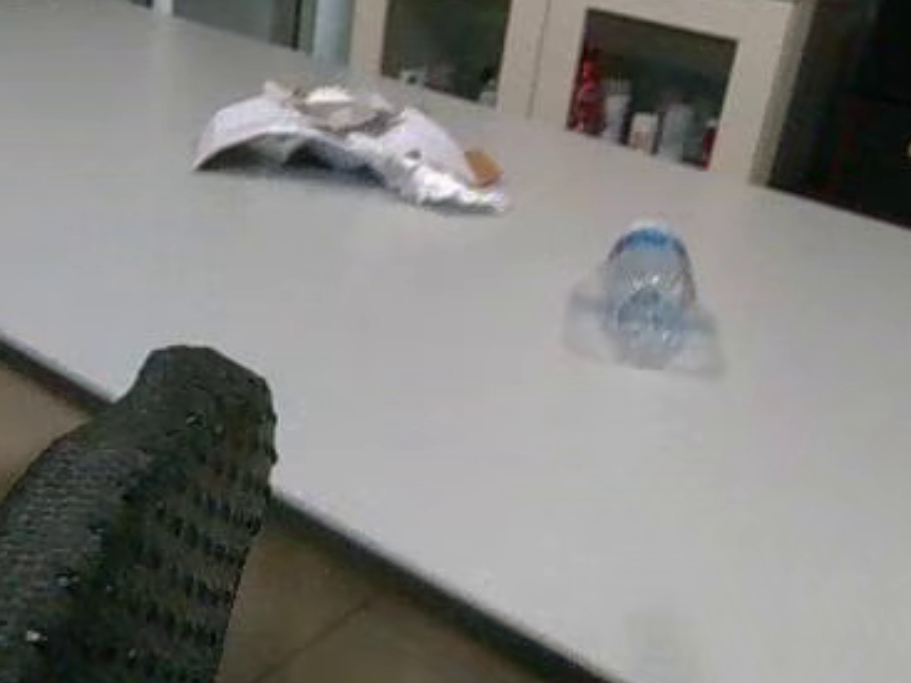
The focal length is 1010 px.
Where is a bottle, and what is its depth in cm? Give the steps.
Pixel: (651, 294)
Endpoints: (604, 294), (693, 294)
Apparent size = 693 - 604 = 89 px
Actual size ≈ 5.1 cm
Depth = focal length × actual size / apparent size = 1010 × 5.1 / 89 = 57.9 cm
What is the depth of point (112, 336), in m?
0.46
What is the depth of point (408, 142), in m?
0.78
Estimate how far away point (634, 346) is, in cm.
54.7
